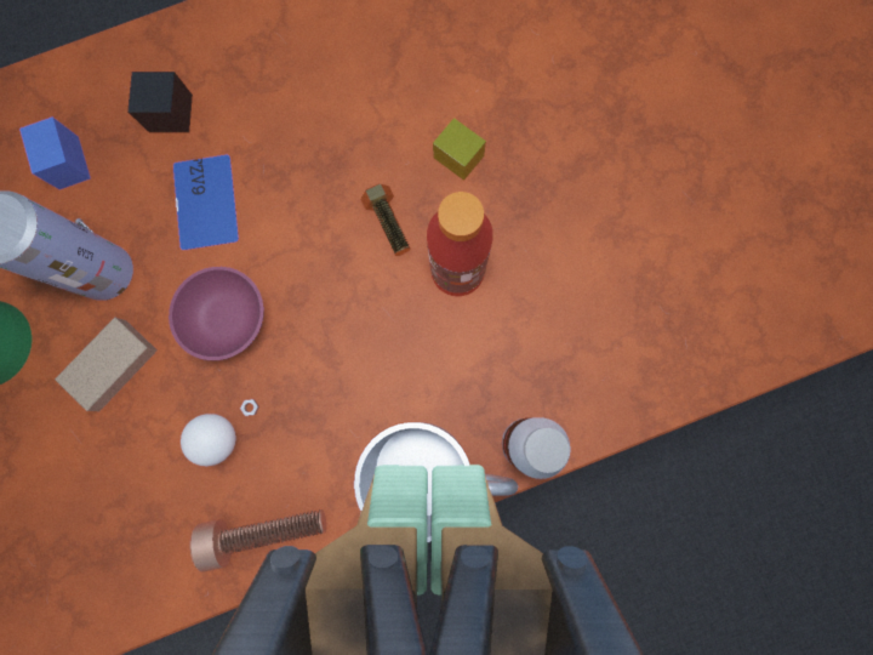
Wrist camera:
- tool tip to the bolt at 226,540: 413 millimeters
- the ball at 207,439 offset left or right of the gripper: 180 millimeters to the left
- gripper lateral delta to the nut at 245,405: 163 millimeters to the left
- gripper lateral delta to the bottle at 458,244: 19 millimeters to the right
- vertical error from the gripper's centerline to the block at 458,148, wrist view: 20 millimeters up
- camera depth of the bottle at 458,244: 402 millimeters
